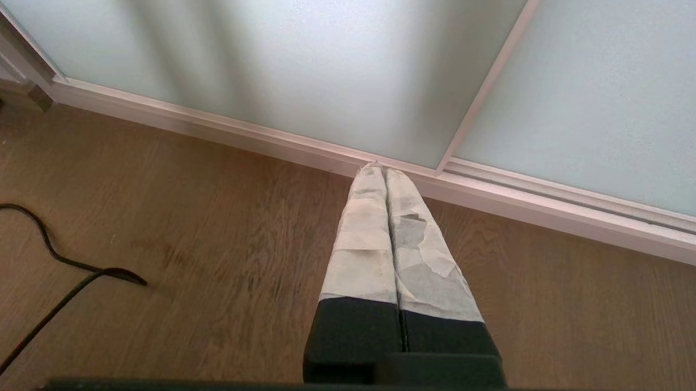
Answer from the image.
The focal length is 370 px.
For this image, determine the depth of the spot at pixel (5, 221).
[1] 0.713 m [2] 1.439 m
1

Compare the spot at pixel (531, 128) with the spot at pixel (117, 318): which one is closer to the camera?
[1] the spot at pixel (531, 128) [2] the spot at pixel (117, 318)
1

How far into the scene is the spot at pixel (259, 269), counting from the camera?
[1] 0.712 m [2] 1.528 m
1

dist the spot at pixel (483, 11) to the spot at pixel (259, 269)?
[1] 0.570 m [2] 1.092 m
1

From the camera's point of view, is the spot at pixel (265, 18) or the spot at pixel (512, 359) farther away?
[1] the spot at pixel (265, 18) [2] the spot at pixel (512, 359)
2

